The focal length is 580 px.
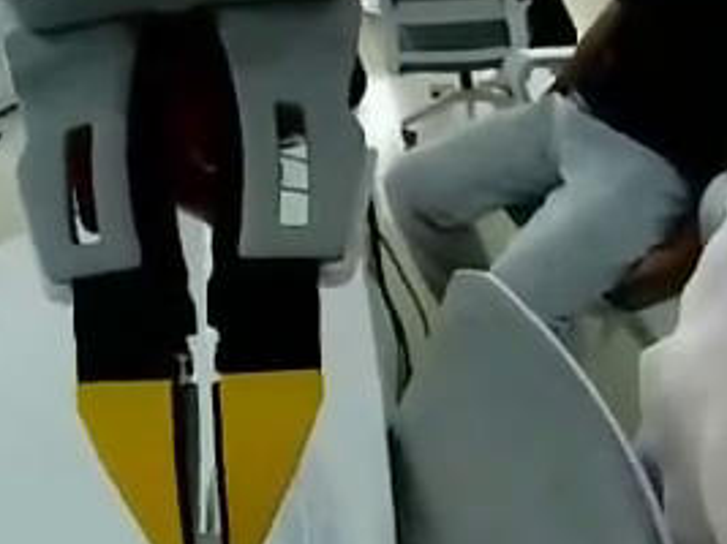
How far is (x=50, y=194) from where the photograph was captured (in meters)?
0.112

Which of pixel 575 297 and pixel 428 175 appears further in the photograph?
pixel 428 175

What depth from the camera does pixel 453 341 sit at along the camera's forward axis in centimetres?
38.2

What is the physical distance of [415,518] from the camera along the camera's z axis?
40.3 centimetres

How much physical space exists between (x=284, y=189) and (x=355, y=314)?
44.8 cm

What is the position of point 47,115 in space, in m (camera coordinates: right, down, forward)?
(-0.069, -0.038, 0.113)

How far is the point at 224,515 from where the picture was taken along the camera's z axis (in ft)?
0.373

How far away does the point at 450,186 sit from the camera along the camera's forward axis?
1.066 meters

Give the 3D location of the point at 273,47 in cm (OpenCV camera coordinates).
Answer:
(-1.8, -5.1, 12.2)

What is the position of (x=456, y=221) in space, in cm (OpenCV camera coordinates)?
(18.2, -9.8, 110.6)

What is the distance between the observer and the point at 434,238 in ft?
3.684

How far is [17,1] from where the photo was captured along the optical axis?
3.74 inches

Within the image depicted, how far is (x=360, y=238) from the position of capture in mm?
126

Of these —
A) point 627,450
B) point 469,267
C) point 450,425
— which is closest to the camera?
point 627,450

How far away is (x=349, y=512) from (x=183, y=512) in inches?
12.78

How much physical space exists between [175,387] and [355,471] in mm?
347

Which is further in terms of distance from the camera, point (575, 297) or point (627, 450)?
point (575, 297)

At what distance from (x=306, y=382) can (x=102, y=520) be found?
1.384 ft

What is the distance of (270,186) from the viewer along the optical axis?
121 mm

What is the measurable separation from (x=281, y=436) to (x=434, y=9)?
74.63 inches

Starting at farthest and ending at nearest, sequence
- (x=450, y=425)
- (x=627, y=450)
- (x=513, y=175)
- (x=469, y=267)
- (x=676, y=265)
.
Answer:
(x=469, y=267)
(x=513, y=175)
(x=676, y=265)
(x=450, y=425)
(x=627, y=450)

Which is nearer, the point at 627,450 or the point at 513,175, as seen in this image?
the point at 627,450

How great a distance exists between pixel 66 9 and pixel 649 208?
889 millimetres
